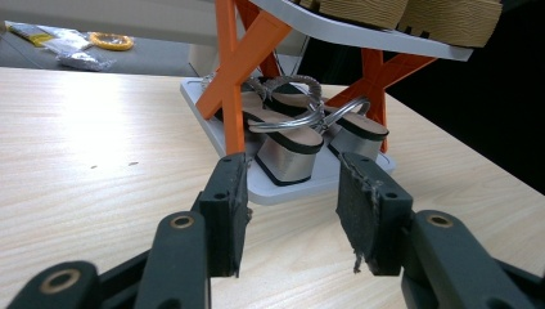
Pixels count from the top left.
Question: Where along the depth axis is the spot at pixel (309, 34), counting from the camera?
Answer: 18.6 cm

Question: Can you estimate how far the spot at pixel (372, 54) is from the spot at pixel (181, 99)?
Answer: 27.8 cm

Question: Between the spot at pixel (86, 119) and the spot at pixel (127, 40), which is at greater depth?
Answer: the spot at pixel (127, 40)

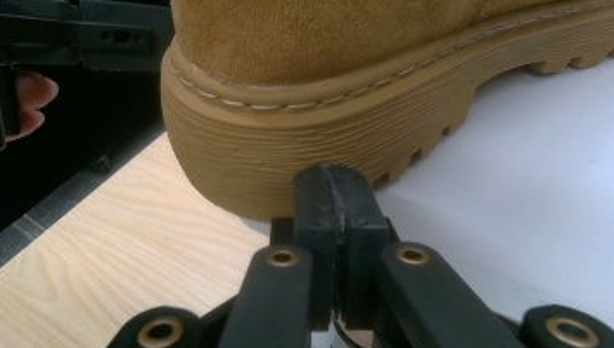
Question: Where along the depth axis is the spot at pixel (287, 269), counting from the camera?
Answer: 6.7 cm

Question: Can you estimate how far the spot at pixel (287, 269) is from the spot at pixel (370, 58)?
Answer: 5.7 cm

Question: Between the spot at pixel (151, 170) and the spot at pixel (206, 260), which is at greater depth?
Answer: the spot at pixel (151, 170)

